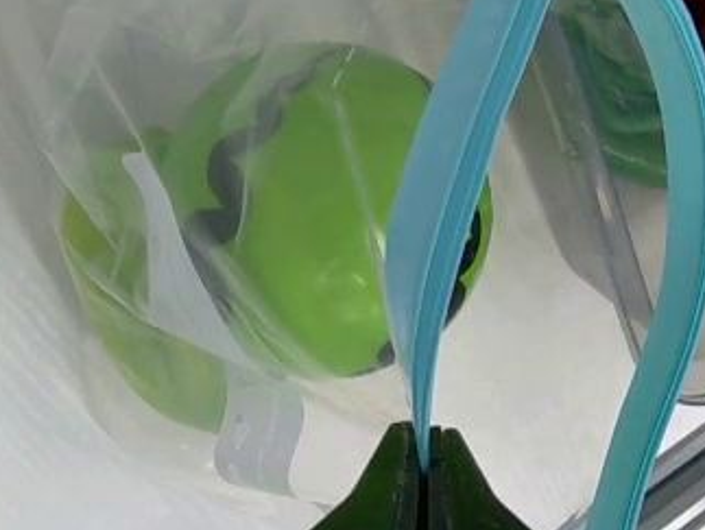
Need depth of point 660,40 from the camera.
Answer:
15.6 cm
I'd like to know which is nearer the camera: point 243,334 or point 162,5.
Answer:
Point 243,334
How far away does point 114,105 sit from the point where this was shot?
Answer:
27.7 cm
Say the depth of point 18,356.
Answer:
28.8 cm
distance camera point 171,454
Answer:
31.7 cm
